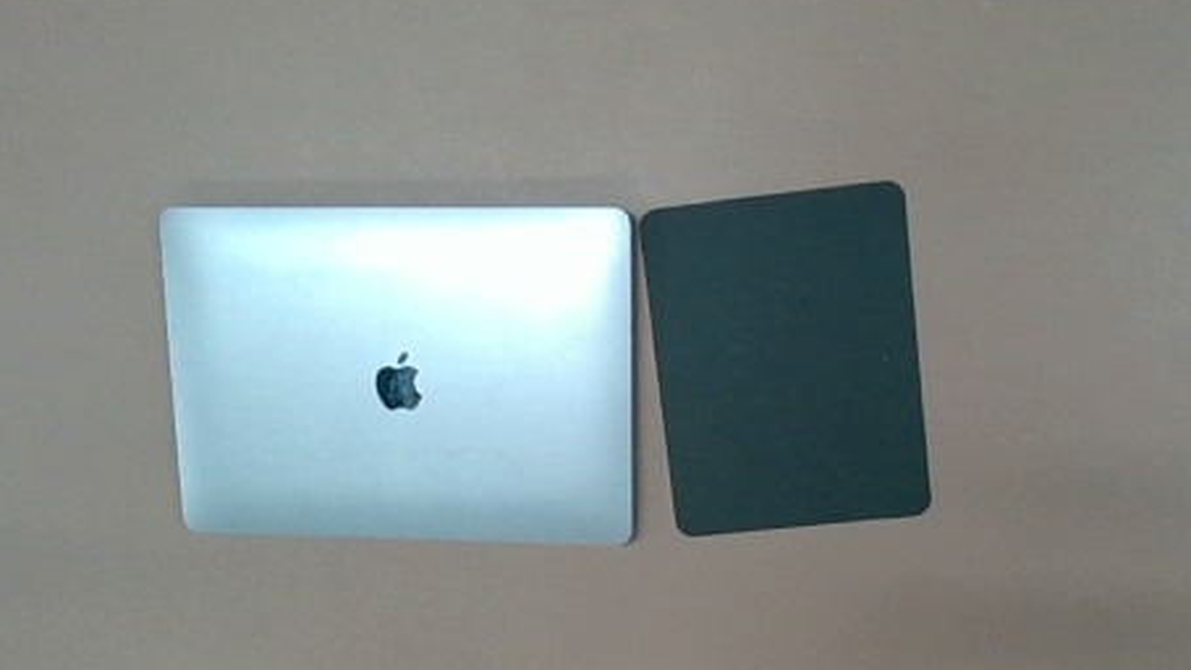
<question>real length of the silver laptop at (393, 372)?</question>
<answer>It's 30 centimetres long.</answer>
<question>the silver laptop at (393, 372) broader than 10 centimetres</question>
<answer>Yes</answer>
